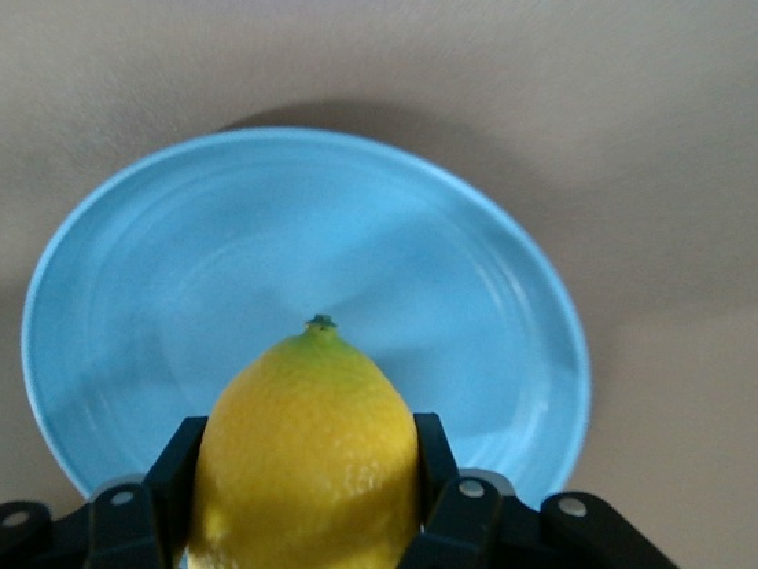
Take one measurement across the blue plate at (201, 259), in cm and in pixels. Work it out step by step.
Real span ~ 19.1 cm
Opposite edges: (25, 307), (577, 320)
Apparent span = sqrt((577 - 25)**2 + (320 - 307)**2) = 552 px
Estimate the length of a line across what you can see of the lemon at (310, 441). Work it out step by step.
Real span ~ 5.4 cm
Opposite edges: (202, 441), (416, 441)
Apparent span = 416 - 202 = 214 px
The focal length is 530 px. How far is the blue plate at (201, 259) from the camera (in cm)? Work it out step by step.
Depth = focal length * real span / apparent span = 530 * 19.1 / 552 = 18.3 cm
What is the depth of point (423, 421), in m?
0.149
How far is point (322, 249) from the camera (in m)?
0.190
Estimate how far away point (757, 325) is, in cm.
19.0
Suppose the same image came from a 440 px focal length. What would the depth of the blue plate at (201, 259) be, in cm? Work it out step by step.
Depth = focal length * real span / apparent span = 440 * 19.1 / 552 = 15.2 cm
